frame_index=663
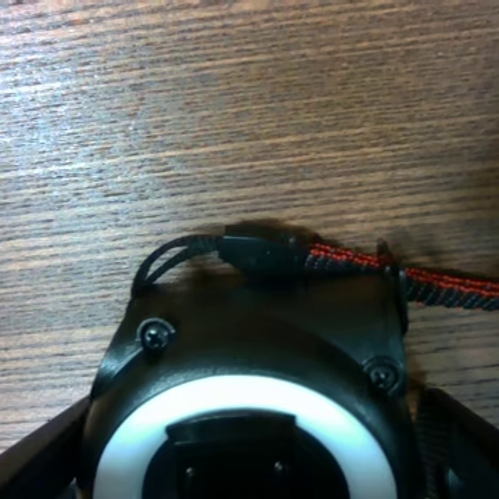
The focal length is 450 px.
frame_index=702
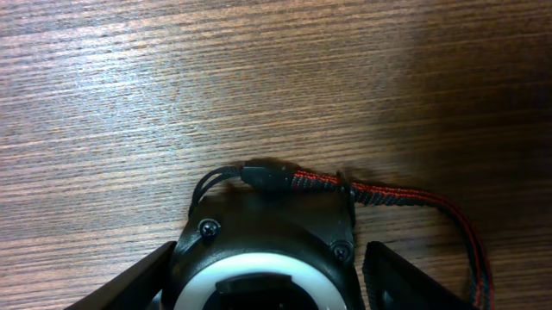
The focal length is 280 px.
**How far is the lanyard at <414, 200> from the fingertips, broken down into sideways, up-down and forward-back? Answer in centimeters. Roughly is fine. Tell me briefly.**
The move is 5 centimeters right, 2 centimeters up and 1 centimeter forward.

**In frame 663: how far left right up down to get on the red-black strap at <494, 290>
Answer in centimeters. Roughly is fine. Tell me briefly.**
The offset is 5 centimeters right and 3 centimeters up.

